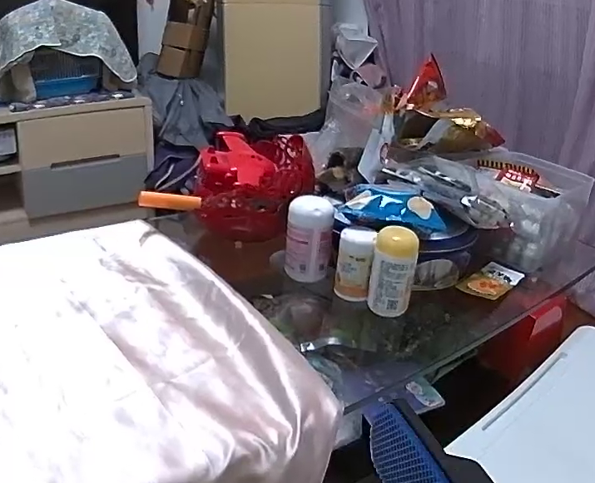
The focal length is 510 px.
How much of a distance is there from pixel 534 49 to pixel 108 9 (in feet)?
5.501

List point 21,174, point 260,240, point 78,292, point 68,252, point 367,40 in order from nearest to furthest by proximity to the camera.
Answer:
point 78,292 < point 68,252 < point 260,240 < point 21,174 < point 367,40

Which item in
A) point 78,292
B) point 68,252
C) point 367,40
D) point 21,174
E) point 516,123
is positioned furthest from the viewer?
point 367,40

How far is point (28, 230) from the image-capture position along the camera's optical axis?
165.9 cm

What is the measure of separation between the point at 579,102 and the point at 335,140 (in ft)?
3.395

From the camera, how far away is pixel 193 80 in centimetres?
205.3

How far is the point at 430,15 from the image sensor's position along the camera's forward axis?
1.915m

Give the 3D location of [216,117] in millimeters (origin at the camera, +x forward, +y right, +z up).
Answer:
(1924, -298, 479)

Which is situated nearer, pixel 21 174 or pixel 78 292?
pixel 78 292

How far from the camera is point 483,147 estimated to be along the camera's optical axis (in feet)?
3.052

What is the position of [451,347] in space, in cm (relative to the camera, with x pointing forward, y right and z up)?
(57.9, 18.6, -12.0)

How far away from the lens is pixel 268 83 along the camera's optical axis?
212.2cm

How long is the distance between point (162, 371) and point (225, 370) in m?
0.063

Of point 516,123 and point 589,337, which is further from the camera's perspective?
point 516,123

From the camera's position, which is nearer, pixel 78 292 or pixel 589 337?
pixel 78 292

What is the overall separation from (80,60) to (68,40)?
0.329 feet

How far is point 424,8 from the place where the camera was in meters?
1.926

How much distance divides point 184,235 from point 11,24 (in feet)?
4.219

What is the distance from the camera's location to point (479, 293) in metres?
0.698

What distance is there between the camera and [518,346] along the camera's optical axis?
0.794m

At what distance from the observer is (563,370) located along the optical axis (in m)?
0.753

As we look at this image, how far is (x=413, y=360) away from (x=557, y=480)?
265 mm

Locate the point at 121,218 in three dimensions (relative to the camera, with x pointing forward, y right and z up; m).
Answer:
(1.848, -0.660, 0.091)
